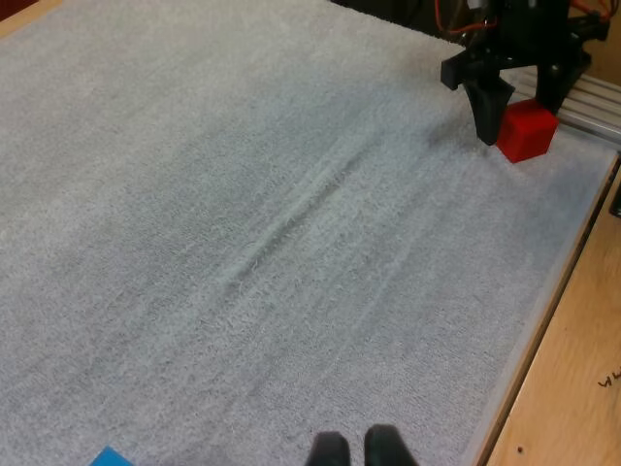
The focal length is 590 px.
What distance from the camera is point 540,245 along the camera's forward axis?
44.8 centimetres

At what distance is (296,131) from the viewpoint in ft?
1.724

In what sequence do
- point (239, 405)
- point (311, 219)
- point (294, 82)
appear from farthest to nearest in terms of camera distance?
point (294, 82) > point (311, 219) > point (239, 405)

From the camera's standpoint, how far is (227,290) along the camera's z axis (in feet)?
1.411

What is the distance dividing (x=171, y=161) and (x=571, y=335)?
1.128 ft

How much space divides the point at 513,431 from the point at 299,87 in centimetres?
35.3

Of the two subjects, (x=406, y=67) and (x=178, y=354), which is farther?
(x=406, y=67)

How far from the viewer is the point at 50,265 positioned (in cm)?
44.8

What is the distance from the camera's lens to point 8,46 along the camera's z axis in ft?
2.007

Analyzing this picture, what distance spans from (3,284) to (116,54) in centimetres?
27.1

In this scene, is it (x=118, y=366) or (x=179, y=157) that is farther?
(x=179, y=157)

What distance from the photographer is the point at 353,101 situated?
54.6 cm

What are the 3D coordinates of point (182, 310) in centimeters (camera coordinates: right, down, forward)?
(-9.9, 4.7, 42.2)

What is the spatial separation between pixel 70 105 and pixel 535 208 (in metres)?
0.423

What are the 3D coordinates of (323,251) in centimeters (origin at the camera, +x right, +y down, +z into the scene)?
(0.1, 0.6, 44.9)

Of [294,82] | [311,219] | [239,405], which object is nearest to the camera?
[239,405]

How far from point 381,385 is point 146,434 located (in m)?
0.152

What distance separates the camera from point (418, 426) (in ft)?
1.215

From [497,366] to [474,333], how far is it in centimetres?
2.6

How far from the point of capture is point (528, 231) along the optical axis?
0.455 metres

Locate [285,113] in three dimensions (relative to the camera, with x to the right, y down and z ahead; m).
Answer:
(-0.033, -0.119, 0.540)

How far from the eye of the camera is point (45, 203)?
1.588 ft
